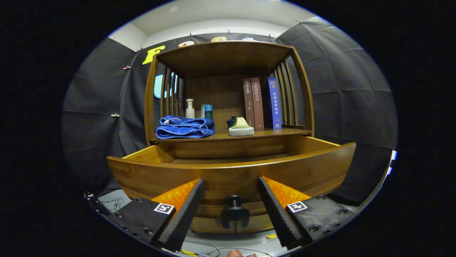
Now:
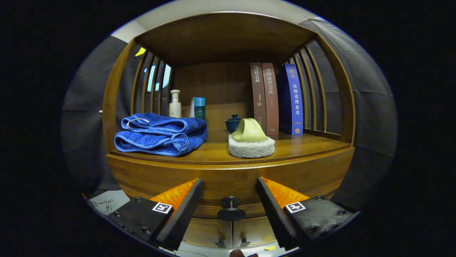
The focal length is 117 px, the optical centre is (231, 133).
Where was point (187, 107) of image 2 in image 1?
[198, 112]
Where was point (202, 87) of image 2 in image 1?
[208, 95]
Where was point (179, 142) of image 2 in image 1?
[203, 130]
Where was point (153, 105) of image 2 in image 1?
[173, 109]
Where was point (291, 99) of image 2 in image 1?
[272, 103]
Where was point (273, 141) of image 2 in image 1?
[252, 128]
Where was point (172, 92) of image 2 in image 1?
[188, 100]
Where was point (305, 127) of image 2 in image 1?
[283, 123]
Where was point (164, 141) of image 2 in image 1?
[194, 130]
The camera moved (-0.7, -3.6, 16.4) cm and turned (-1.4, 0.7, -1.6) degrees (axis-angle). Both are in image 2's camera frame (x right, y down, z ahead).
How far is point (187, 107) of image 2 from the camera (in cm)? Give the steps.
Same point in image 1: (198, 112)
Lens distortion: too large to triangulate
Depth by eye ~ 47.2 cm
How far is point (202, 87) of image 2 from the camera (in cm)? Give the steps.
Same point in image 1: (208, 95)
Lens distortion: too large to triangulate
Depth by eye ~ 45.9 cm
